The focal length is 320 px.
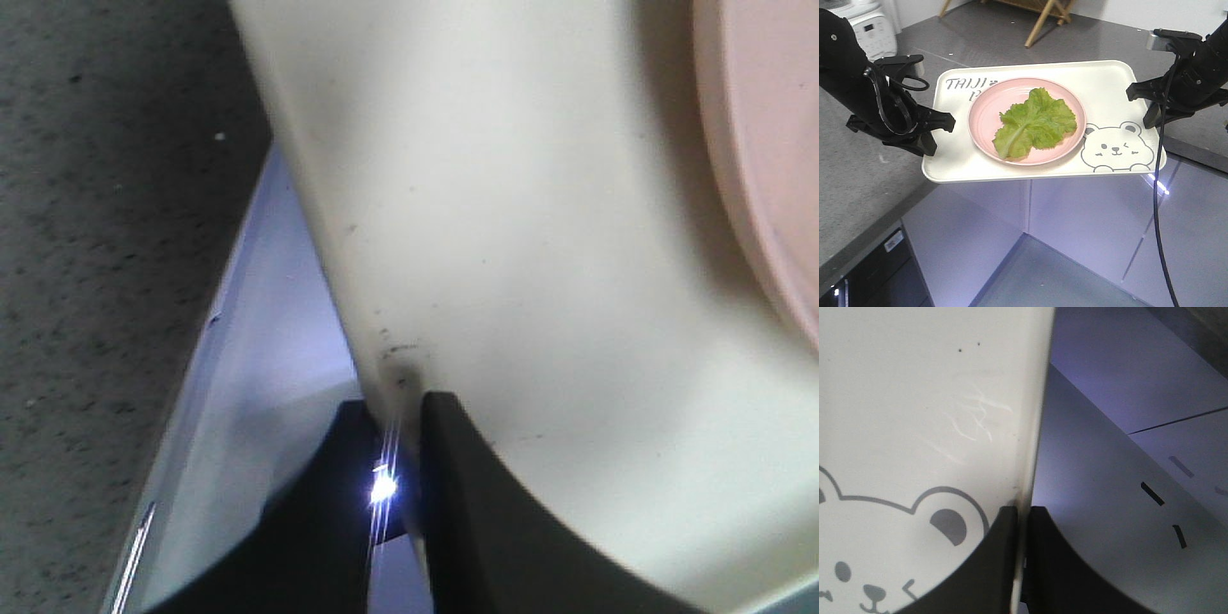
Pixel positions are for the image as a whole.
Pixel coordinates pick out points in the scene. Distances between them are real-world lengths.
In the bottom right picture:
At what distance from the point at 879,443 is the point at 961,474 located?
4.0 cm

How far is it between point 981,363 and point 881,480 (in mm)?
69

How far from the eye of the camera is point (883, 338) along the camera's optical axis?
0.450 ft

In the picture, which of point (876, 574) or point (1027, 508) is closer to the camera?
point (1027, 508)

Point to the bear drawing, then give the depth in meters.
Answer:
(896, 530), 0.145 meters

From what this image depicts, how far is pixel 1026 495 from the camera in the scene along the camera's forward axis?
4.87 inches

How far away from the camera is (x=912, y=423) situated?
0.453ft

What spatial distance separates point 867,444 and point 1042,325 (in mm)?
91

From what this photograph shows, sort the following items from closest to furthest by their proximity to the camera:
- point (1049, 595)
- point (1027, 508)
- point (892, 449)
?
1. point (1049, 595)
2. point (1027, 508)
3. point (892, 449)

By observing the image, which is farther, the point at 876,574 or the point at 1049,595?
the point at 876,574

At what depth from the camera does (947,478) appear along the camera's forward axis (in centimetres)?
13.8

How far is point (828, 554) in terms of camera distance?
15.3 cm

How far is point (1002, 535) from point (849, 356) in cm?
10.7

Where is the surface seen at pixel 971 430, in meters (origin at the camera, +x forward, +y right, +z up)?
(0.135, -0.022, 0.008)

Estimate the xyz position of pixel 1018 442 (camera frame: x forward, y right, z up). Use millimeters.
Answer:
(133, -2, 3)

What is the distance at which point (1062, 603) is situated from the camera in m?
0.061

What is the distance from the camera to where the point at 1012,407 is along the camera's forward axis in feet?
0.436

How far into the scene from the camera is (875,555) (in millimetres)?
148
